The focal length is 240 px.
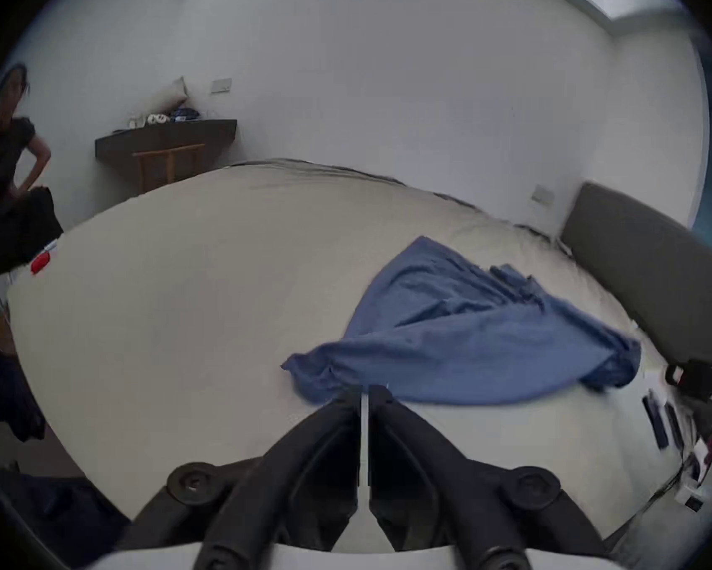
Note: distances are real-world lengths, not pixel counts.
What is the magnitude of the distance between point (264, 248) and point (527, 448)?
1.598 ft

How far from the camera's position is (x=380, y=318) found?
30.8cm

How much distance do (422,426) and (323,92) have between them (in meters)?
1.526

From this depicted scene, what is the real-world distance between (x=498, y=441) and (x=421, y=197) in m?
1.091

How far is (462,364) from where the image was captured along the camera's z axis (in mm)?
254

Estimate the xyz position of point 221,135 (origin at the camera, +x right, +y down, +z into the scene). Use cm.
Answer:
(-82.7, -90.6, 112.3)

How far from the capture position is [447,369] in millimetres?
245

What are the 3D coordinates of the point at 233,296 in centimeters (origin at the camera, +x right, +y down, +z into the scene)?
(-16.3, 1.6, 29.2)

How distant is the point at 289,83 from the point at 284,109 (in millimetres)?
168

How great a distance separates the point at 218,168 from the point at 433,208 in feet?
4.838

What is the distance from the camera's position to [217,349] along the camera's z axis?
22.2cm

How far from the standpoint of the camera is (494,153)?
3.532 ft

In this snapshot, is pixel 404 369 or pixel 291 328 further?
pixel 291 328

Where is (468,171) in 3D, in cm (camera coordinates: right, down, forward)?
(63.9, -65.5, 117.4)

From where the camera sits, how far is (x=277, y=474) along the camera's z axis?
0.049 metres

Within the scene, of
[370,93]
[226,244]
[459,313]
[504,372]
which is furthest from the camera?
[370,93]

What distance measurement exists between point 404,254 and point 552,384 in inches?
14.14

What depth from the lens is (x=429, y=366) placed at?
9.52 inches

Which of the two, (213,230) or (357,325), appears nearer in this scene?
(357,325)

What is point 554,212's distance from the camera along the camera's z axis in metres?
1.151

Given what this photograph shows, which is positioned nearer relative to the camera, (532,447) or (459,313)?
(532,447)

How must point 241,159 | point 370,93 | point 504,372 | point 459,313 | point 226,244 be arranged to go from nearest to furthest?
point 504,372, point 459,313, point 226,244, point 370,93, point 241,159

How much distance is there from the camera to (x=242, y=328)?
254 millimetres
